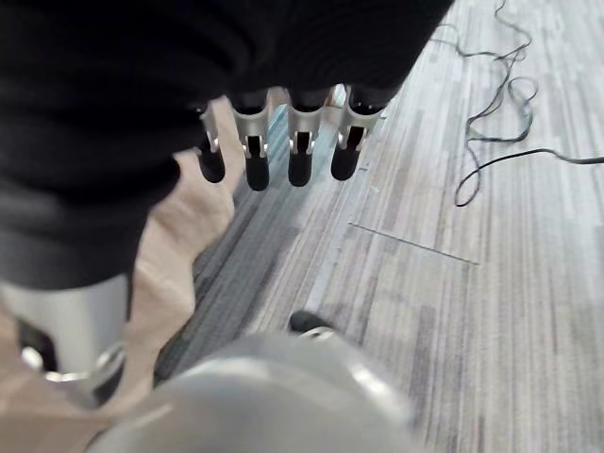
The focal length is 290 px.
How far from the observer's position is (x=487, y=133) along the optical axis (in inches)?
33.66

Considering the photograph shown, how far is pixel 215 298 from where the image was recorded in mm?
626

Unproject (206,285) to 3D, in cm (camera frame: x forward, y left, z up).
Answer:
(64.2, 19.4, -9.1)

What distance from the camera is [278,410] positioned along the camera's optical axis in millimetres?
168

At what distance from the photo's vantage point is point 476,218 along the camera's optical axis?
0.708 m

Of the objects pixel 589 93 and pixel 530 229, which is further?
pixel 589 93

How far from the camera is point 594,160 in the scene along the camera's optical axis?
0.788 metres

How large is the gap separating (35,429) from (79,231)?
1.081ft

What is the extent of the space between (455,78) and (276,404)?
1186 millimetres

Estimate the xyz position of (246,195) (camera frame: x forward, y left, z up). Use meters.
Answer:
(0.770, 0.127, 0.125)

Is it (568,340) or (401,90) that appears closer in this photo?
(568,340)

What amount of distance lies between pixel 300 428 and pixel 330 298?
0.462 m

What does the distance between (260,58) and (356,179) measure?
29.65 inches

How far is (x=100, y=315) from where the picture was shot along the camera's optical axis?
70 mm

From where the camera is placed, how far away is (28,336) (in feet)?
0.216

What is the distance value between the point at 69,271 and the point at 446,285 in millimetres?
677

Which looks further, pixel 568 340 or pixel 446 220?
pixel 446 220

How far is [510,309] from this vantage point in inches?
23.29

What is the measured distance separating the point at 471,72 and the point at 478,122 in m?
0.267

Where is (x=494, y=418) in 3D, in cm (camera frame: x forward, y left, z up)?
(49.7, -33.5, -29.5)

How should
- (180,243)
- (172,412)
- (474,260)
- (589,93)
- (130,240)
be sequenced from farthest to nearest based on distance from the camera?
1. (589,93)
2. (474,260)
3. (180,243)
4. (172,412)
5. (130,240)

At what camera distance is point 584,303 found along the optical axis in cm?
59.0

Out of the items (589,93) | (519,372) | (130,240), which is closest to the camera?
(130,240)
